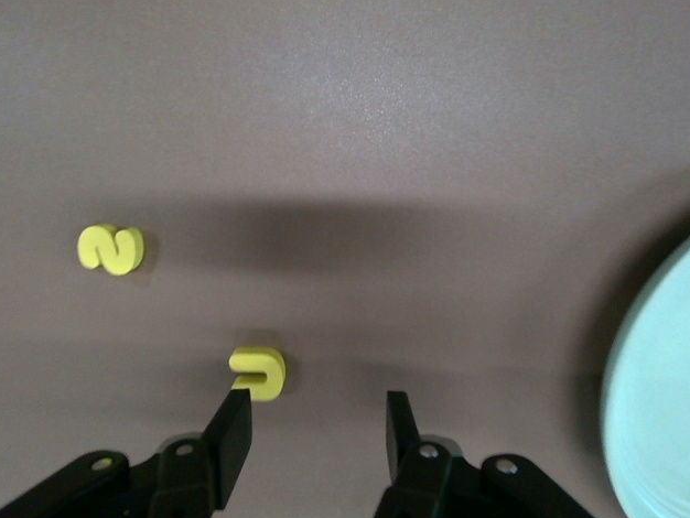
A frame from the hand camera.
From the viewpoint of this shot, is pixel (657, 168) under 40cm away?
yep
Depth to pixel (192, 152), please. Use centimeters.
18.0cm
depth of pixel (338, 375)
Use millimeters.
200mm
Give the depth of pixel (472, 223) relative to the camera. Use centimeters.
18.3cm
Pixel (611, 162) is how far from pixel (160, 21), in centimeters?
19.3cm
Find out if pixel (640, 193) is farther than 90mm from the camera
yep
